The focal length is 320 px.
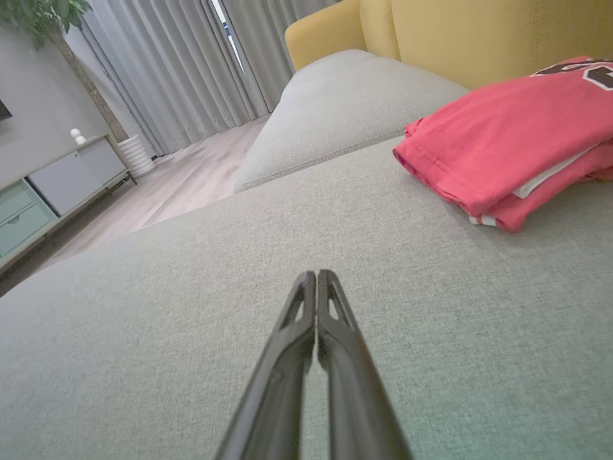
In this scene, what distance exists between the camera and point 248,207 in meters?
0.394

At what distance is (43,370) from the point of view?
0.882 ft

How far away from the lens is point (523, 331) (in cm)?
15.3

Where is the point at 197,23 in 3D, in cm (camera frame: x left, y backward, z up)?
(109.4, -330.5, 206.8)

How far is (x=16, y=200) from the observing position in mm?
1940

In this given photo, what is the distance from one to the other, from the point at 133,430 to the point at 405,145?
0.966ft

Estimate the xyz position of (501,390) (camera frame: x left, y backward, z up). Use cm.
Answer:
(-9.0, -13.6, -7.4)

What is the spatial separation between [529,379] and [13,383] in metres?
0.401

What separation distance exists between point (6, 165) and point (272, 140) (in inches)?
100.74

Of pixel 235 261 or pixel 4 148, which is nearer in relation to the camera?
pixel 235 261

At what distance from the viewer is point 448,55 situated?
0.814 meters

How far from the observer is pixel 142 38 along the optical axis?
133.31 inches

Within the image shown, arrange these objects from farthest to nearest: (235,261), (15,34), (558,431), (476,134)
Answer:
1. (15,34)
2. (235,261)
3. (476,134)
4. (558,431)

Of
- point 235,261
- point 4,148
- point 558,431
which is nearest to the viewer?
point 558,431

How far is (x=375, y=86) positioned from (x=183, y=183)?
75.12 inches

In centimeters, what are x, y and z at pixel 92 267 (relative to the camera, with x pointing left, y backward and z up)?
(29.2, -42.9, -5.1)

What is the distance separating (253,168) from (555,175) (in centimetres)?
57.6

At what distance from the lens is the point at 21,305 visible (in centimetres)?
42.2

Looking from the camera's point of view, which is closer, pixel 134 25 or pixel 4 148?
pixel 4 148

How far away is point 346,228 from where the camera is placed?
0.272m

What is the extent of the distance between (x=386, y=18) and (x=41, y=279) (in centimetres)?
161.9

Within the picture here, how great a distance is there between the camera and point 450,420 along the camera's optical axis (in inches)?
5.30
